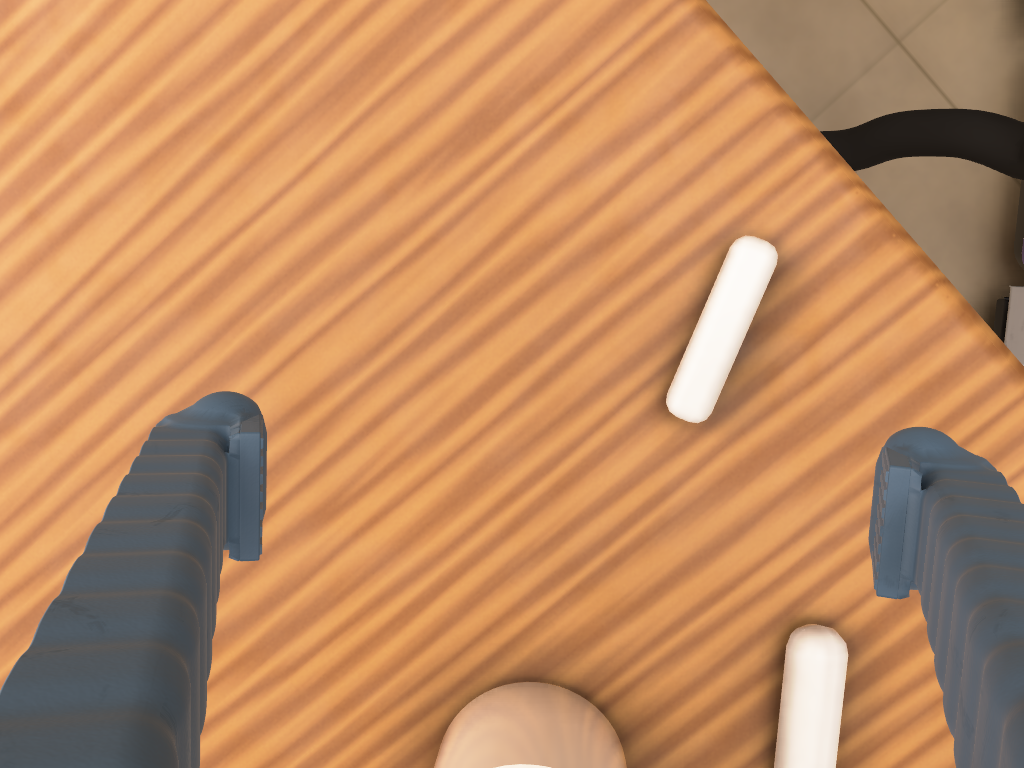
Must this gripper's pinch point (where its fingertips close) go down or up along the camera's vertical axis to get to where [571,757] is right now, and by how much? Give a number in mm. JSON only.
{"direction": "down", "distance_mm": 129}

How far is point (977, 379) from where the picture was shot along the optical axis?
0.44 m

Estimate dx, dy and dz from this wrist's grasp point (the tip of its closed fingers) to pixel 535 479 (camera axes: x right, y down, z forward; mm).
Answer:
(-6, 16, 155)

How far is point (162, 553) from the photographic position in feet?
0.53

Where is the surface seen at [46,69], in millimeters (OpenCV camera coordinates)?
(-222, -150, 442)

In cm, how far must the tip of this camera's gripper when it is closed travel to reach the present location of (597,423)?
15.2

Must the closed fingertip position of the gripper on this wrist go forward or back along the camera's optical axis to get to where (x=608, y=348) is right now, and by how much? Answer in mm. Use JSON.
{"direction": "forward", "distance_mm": 145}

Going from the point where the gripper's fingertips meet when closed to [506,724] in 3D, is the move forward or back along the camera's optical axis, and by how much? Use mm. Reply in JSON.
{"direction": "forward", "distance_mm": 121}

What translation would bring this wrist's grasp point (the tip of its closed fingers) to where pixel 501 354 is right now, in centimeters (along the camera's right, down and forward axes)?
(-2.2, -4.6, 14.8)

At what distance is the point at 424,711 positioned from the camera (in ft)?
1.56

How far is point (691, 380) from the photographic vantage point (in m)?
0.42

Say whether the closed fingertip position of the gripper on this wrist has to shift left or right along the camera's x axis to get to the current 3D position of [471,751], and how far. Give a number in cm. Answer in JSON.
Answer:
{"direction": "left", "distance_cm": 3.5}

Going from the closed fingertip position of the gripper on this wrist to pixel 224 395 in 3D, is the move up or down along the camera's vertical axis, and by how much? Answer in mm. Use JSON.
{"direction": "up", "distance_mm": 28}

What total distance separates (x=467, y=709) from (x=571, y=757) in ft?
0.26

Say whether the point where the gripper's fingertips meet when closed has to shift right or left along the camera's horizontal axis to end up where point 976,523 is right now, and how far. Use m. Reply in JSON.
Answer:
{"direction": "right", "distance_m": 0.086}

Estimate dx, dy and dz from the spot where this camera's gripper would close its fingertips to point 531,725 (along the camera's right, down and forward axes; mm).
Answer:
(-9, 123, 118)

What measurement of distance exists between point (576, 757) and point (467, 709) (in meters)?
0.08

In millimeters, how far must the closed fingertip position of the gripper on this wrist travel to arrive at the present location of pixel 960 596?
145

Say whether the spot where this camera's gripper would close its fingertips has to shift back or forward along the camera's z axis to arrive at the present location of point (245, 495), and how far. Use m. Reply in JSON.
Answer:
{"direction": "back", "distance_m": 0.039}

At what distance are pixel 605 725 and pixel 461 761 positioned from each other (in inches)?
3.31
